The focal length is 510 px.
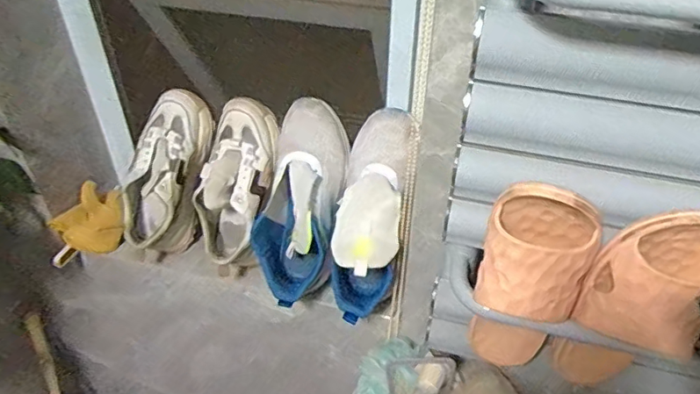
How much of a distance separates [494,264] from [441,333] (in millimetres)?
240

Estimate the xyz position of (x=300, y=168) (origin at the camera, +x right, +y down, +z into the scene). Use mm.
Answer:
(-69, -40, 728)

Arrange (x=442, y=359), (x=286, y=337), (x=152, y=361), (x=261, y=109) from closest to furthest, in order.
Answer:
(x=442, y=359)
(x=261, y=109)
(x=286, y=337)
(x=152, y=361)

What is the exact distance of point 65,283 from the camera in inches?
36.10

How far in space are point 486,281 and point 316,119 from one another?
372 mm

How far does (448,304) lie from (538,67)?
0.30 m

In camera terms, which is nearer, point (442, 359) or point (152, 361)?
point (442, 359)

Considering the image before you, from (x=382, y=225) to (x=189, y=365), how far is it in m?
0.66

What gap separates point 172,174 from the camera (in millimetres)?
767

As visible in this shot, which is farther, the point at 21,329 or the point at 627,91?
the point at 21,329

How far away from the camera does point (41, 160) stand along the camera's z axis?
2.695 feet

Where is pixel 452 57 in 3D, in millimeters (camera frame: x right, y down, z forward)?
(105, -142, 519)

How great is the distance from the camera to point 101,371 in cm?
104.8

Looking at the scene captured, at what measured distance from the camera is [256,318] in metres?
0.88

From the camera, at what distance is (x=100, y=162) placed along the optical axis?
89.3 cm

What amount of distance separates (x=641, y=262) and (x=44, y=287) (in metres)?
0.92

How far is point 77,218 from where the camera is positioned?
2.776 feet

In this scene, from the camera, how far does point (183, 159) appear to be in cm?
78.4

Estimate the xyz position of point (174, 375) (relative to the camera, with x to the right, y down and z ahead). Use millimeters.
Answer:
(-374, 381, 1112)

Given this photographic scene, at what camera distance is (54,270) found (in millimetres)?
896

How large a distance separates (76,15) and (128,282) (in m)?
0.43

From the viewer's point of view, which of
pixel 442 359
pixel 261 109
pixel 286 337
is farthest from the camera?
pixel 286 337

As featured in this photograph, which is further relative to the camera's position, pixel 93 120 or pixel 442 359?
pixel 93 120
